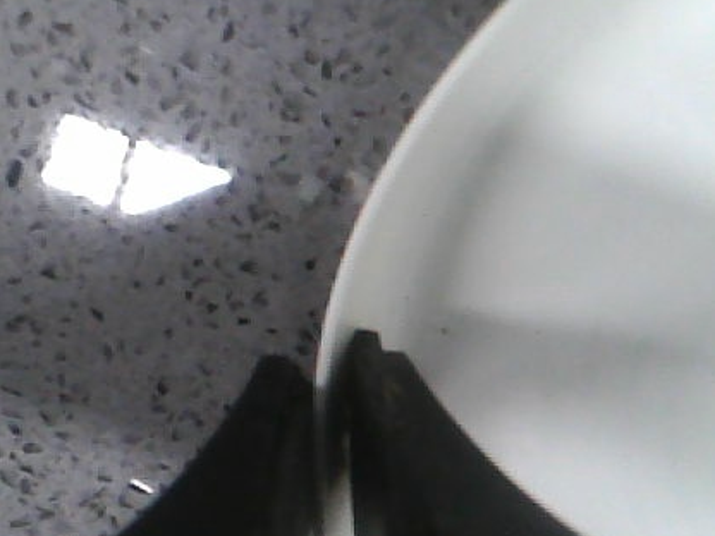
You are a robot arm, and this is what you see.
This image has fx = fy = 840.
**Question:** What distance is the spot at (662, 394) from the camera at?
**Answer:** Around 132 millimeters.

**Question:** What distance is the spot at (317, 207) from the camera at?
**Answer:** Around 123 millimeters.

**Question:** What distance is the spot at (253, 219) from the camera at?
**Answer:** Around 124 millimeters.

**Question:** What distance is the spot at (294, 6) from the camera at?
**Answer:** Around 115 millimeters.

